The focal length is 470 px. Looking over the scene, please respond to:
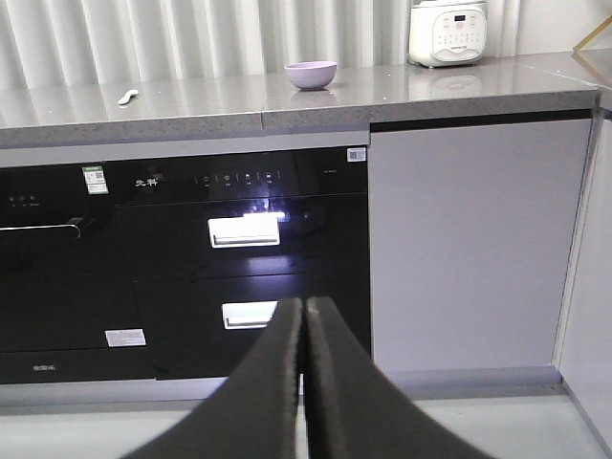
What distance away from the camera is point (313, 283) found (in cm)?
117.2

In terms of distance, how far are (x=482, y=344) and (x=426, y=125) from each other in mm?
617

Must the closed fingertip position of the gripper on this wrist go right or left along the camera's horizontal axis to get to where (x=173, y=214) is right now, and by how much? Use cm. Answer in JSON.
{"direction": "left", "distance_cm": 30.4}

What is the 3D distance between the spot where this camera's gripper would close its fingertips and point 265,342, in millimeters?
28

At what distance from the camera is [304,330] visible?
10.0cm

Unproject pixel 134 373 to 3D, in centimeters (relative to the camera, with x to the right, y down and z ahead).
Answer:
(-46.2, 43.2, 129.3)

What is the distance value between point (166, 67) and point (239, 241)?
0.810 metres

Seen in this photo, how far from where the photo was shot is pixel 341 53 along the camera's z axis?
1.564 m

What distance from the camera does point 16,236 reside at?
44.15 inches

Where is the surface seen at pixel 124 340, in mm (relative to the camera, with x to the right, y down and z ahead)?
(-471, 332, 1246)

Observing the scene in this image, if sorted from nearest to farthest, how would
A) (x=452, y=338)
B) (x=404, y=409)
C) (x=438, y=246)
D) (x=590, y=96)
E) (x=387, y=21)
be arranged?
1. (x=404, y=409)
2. (x=590, y=96)
3. (x=438, y=246)
4. (x=452, y=338)
5. (x=387, y=21)

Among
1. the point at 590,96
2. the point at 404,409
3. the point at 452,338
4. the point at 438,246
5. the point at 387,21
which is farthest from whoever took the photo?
the point at 387,21

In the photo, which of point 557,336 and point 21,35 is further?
point 21,35

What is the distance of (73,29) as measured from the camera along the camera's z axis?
61.74 inches

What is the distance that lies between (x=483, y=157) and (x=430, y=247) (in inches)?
9.43

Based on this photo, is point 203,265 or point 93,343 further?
point 93,343

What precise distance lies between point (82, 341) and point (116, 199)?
429 mm

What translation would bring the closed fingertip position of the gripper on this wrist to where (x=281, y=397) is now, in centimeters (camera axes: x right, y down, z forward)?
(-0.4, -0.1, -4.6)

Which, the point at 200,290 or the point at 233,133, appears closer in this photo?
the point at 233,133

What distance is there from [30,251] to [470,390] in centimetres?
119.8

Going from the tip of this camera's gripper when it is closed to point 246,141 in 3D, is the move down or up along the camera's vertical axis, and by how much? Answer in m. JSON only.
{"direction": "up", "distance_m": 0.186}

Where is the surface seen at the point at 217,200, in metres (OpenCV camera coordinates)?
(-0.200, -0.031, 1.080)

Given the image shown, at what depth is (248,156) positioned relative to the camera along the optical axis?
3.403ft

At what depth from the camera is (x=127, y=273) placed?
3.814 feet

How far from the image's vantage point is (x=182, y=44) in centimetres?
155.3

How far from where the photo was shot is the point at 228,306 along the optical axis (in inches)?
47.16

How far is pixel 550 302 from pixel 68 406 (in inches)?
52.50
